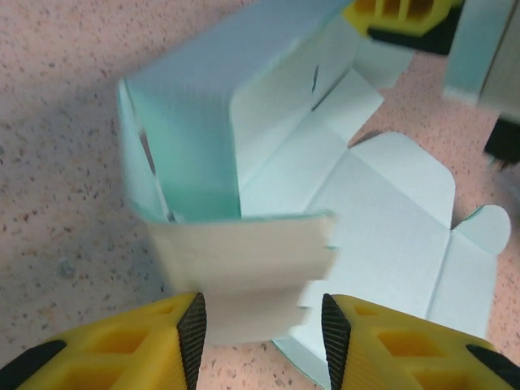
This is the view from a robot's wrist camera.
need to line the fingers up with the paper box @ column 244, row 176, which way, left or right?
left
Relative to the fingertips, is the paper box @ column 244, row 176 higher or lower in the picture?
higher
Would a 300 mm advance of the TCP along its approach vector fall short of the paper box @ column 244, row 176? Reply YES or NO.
NO
